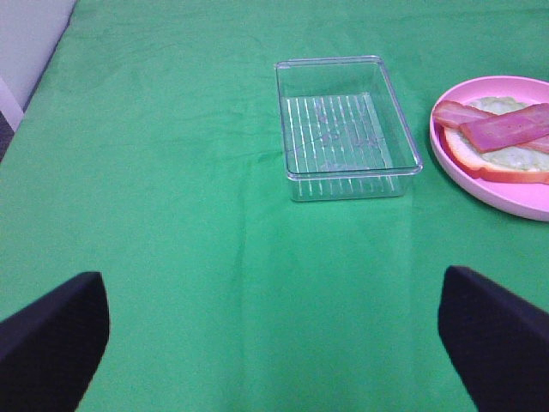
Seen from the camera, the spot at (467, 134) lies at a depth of 46.9 cm.
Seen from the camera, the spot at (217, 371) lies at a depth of 34.1 cm.
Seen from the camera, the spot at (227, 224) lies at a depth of 43.0 cm.
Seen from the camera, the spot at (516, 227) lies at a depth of 42.4 cm.
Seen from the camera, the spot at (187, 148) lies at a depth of 50.0 cm.
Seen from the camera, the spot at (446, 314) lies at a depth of 11.8 cm.
